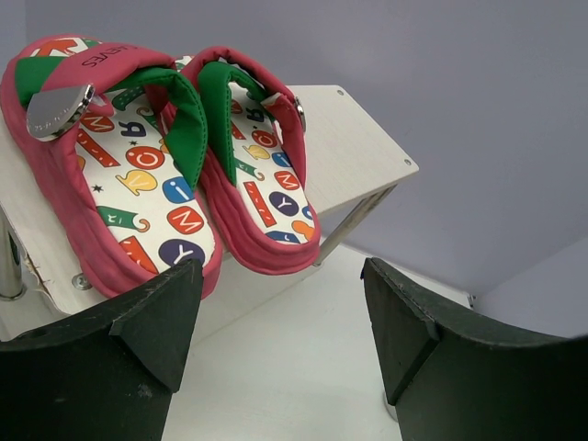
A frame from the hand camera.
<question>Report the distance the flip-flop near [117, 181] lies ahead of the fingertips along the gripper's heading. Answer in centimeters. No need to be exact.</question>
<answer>8 cm</answer>
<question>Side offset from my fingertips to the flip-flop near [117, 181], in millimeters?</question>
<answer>105 mm to the left</answer>
